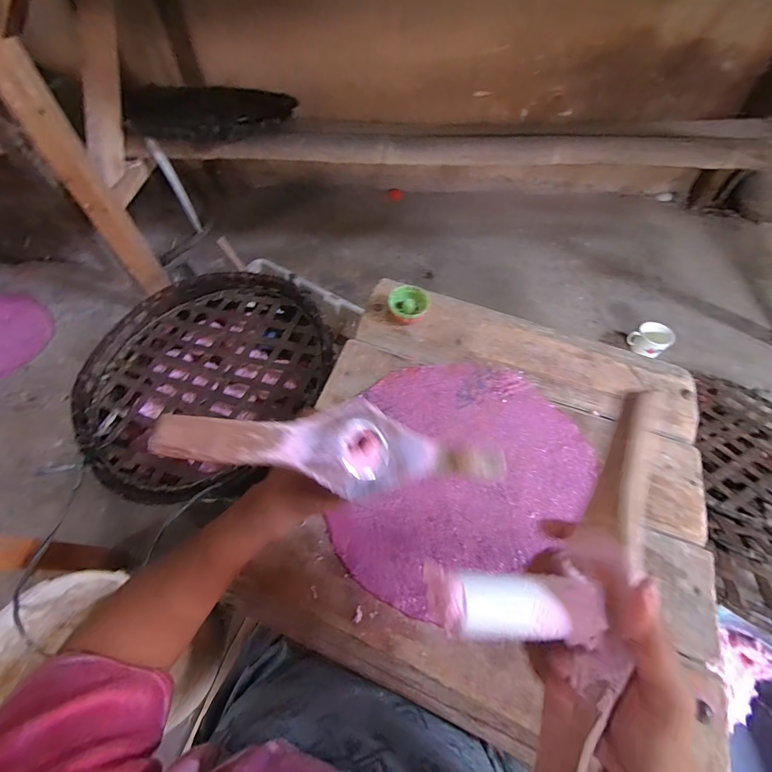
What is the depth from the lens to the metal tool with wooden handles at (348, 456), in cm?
28.1
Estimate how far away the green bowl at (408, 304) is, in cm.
58.9
